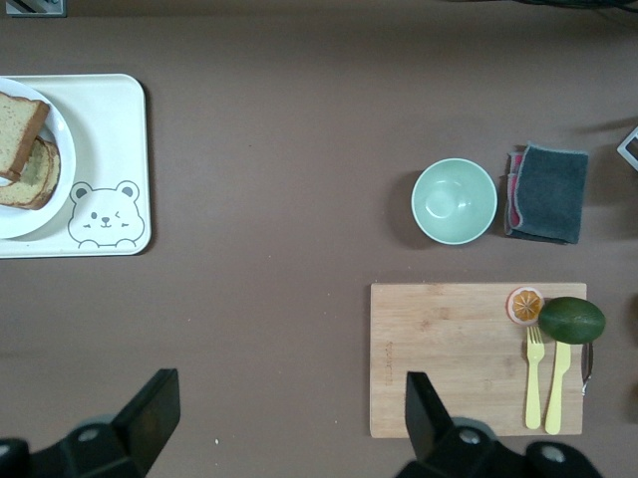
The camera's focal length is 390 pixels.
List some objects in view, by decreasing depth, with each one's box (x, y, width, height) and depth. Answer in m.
- yellow knife: [545, 342, 26, 93]; 0.583 m
- wooden cutting board: [370, 283, 216, 155]; 0.582 m
- white tray: [0, 74, 152, 184]; 0.578 m
- orange slice: [506, 287, 38, 39]; 0.576 m
- yellow fork: [525, 326, 19, 103]; 0.576 m
- white plate: [0, 78, 76, 161]; 0.574 m
- mint green bowl: [412, 158, 85, 87]; 0.571 m
- folded cloth: [505, 143, 83, 101]; 0.568 m
- bread slice: [0, 136, 61, 74]; 0.541 m
- green avocado: [538, 297, 68, 48]; 0.526 m
- bread slice: [0, 92, 50, 89]; 0.517 m

